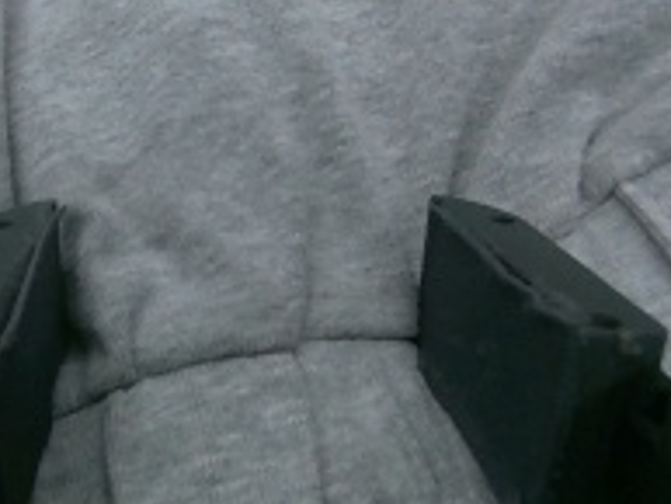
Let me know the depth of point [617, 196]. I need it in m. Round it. 0.11
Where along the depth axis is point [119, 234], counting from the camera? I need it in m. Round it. 0.09
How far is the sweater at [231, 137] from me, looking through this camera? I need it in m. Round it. 0.10
